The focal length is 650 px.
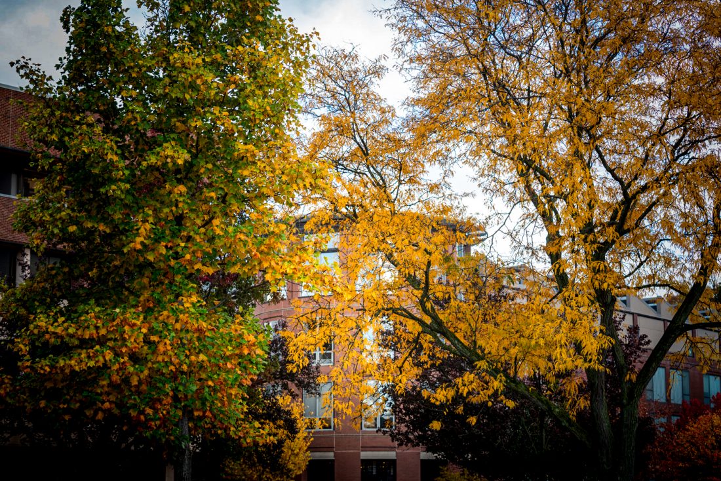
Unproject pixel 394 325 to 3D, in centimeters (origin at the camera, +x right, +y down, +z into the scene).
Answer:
(81, 199, 1528)

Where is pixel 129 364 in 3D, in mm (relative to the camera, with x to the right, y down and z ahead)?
(-4143, 2227, 11711)

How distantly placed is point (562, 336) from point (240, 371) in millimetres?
6248

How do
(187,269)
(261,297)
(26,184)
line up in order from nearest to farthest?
(187,269)
(261,297)
(26,184)

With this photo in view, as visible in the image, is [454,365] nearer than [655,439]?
Yes

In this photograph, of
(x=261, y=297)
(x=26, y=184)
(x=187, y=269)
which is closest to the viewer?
(x=187, y=269)

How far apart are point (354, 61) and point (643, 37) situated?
6167mm

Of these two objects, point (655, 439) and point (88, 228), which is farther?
point (655, 439)

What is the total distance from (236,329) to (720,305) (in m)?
9.48

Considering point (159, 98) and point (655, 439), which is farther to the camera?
point (655, 439)

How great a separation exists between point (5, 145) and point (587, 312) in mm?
24435

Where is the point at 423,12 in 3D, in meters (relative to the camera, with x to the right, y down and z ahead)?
(1.38, -4.99, 14.26)

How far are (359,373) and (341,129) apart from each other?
5.44 metres

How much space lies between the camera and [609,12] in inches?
490

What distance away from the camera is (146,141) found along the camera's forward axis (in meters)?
13.4

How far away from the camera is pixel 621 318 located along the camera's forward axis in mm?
25750

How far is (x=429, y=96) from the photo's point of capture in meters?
13.8

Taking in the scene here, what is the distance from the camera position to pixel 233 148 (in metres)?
12.9

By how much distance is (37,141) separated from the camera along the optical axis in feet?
45.1

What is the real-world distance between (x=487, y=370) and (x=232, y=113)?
749 centimetres

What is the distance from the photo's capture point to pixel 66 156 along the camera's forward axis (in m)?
13.0

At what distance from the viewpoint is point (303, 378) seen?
32.6 meters

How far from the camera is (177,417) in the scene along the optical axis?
12203 millimetres
